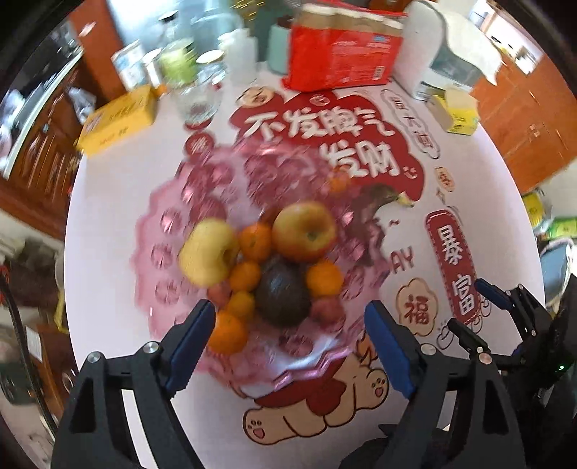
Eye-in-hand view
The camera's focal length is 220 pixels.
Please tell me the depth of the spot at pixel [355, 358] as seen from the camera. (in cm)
Depth: 25.5 cm.

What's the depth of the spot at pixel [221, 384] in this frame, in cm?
About 23.4 cm.

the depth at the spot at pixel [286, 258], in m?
Close to 0.239 m.

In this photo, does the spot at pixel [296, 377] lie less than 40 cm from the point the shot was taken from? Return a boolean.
true

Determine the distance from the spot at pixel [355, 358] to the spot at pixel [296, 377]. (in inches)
Best guess: 4.4 in.

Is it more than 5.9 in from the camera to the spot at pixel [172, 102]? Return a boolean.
true

